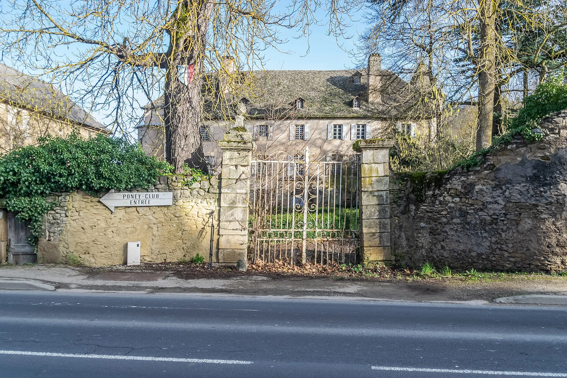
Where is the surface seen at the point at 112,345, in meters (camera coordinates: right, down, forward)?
(-2.06, 1.89, 4.53)

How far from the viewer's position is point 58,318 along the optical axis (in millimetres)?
5645

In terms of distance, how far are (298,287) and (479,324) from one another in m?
3.48

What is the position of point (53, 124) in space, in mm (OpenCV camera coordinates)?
(-13073, -3660, 21406)

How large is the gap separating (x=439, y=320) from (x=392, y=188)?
3.99 m

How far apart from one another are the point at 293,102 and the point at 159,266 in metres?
16.2

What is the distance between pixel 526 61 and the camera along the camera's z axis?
1458cm

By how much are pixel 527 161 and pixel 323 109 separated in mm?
25521

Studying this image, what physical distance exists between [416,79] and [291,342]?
11.8 metres

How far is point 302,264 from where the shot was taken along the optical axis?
9445 millimetres

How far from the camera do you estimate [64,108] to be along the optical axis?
9.38 metres

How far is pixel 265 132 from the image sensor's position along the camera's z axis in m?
28.7

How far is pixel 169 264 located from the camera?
31.4 ft

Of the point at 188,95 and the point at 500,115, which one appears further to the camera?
the point at 500,115

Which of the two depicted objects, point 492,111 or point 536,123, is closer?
point 536,123

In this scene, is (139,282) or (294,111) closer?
(139,282)

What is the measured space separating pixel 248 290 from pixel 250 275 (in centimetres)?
117

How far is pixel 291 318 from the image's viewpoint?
18.9ft

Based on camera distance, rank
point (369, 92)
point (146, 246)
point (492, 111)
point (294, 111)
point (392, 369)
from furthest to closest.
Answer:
point (294, 111) > point (369, 92) > point (492, 111) > point (146, 246) > point (392, 369)

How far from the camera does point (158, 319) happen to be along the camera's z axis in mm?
5594

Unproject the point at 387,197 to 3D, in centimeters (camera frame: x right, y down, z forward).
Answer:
(249, 20, 902)

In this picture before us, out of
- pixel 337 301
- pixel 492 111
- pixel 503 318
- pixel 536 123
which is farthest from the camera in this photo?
pixel 492 111

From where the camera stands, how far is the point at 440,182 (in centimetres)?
877
